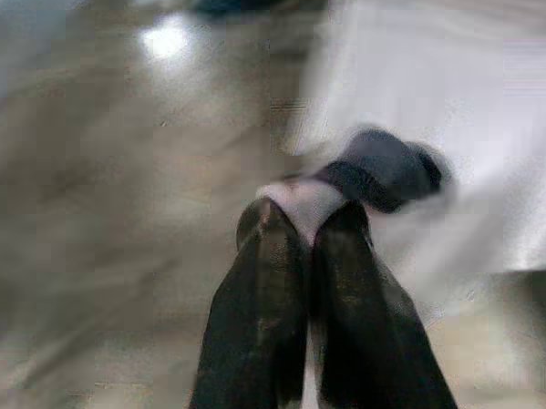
How much farther off is point 473,323 than point 340,229 (inches)?
Looks like 31.3 inches.
what is distance between point 480,319 and point 5,279
In inches, please.
It comes to 44.7 inches.
Estimate how far point 340,229 lies from point 66,281 in the physical scene. In inches, please.
Straight line: 38.3 inches.
For this image, determine the depth of point 180,314. In inches, please.
Roughly 33.5 inches.
how far apart point 180,314 and point 33,382
In inches, please.
It's about 12.7 inches.
What's the distance to point 480,319 from the camera position (inches)?
Approximately 34.5 inches.
